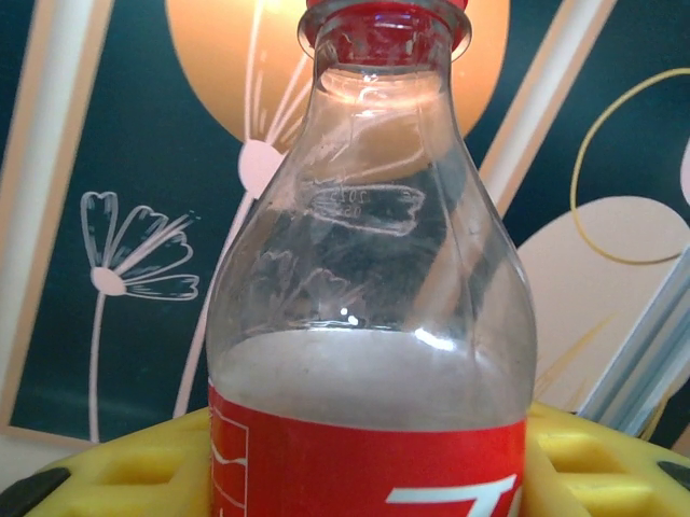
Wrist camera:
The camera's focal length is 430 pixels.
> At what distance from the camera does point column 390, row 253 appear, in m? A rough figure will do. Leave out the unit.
0.06
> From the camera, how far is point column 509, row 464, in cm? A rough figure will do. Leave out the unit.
6
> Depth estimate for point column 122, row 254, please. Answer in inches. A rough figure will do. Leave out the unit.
14
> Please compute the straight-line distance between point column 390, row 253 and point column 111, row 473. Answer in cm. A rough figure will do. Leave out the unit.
6
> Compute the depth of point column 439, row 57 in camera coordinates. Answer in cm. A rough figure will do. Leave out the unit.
8
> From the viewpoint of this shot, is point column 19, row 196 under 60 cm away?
Yes.
